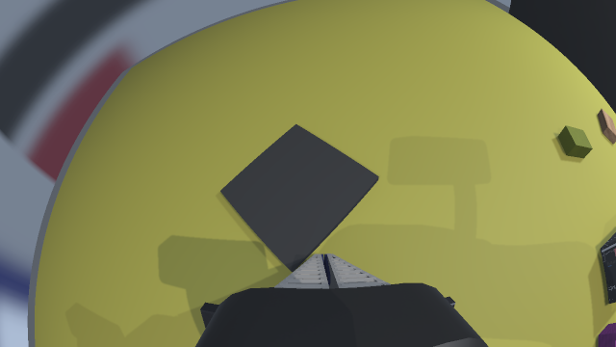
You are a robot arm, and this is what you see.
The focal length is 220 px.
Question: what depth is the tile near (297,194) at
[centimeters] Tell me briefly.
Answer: About 15.8 cm from the camera.

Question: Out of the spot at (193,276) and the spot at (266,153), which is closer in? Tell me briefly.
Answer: Looks like the spot at (193,276).

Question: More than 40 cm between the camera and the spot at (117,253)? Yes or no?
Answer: no

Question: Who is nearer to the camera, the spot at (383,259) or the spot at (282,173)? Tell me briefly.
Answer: the spot at (383,259)

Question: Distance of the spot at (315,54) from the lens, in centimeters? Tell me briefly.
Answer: Close to 27.1 cm.

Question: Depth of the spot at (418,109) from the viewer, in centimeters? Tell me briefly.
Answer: The spot at (418,109) sits about 18.7 cm away.

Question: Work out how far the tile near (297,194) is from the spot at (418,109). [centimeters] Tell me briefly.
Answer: About 13.7 cm.

